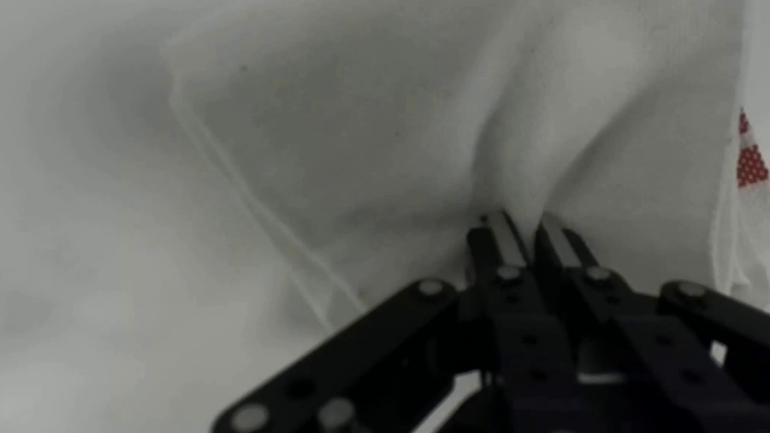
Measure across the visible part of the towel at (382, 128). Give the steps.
Actual size ≈ 16.2 cm
Opposite edges: (185, 128), (741, 128)
Size in pixels = 741 − 185 = 556 px
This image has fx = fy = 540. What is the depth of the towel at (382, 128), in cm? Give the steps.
Depth = focal length × actual size ÷ size in pixels = 540 × 16.2 ÷ 556 = 15.7 cm
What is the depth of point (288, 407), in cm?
8.9
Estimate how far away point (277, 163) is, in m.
0.164
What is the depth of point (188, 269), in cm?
17.4
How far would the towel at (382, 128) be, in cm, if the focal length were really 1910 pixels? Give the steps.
Depth = focal length × actual size ÷ size in pixels = 1910 × 16.2 ÷ 556 = 55.7 cm
